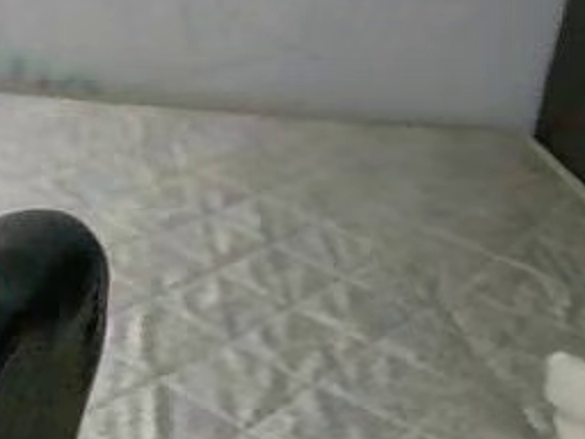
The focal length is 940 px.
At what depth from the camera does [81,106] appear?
4.323 feet

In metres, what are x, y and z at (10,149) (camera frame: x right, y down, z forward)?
(-0.347, -0.086, 1.160)

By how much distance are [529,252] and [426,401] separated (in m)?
0.364

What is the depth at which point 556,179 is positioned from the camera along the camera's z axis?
133.9cm

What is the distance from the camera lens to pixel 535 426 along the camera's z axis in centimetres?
81.7

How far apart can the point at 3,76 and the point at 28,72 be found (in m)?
0.035

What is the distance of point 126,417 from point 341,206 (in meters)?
0.485

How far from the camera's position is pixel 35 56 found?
4.386 ft

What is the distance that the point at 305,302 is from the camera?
94.2 centimetres

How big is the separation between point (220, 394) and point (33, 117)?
2.034 ft

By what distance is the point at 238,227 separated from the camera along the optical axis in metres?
1.063

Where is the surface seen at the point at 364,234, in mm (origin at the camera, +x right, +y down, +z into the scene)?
(86, 17, 1099)

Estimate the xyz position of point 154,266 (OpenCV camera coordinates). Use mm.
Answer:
(-142, 48, 962)

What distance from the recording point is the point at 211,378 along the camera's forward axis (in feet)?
2.646

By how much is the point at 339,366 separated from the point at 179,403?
0.160m

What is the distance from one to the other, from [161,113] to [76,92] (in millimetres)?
131

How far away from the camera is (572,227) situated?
1198mm

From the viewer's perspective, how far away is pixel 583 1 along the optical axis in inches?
52.98
